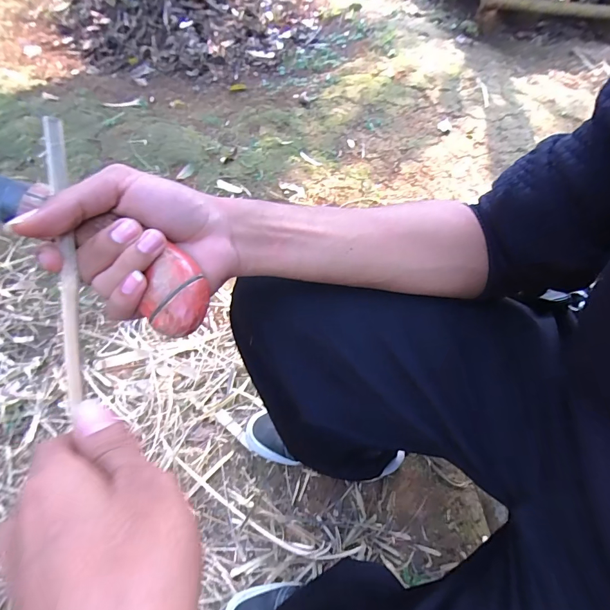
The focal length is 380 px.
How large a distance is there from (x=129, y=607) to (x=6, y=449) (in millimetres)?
725

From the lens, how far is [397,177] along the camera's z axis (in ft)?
4.062

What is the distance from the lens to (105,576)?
12.2cm

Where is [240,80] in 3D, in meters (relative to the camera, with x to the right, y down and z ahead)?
(-0.287, -0.997, 1.669)

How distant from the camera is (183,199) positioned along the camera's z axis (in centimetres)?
23.4

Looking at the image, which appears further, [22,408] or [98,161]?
[98,161]

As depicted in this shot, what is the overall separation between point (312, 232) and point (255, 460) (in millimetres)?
516

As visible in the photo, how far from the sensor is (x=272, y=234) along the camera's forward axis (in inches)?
10.55

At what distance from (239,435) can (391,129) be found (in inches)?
49.02

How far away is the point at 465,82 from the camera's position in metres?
1.721

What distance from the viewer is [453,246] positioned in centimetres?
31.3

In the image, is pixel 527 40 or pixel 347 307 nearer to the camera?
pixel 347 307

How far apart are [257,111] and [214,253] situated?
1376 millimetres

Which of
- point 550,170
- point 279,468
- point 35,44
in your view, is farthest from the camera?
point 35,44

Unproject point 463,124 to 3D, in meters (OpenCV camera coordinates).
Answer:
(0.632, -0.719, 1.500)

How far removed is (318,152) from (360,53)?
3.149ft

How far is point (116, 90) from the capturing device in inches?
62.49

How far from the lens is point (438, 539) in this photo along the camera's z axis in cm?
63.0

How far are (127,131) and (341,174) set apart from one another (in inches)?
27.21

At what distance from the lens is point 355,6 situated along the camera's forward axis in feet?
7.279

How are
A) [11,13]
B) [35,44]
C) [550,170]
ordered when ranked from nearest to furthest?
1. [550,170]
2. [35,44]
3. [11,13]

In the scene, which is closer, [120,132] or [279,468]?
[279,468]

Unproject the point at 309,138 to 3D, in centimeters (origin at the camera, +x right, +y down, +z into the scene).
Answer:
(1.5, -58.0, 131.2)
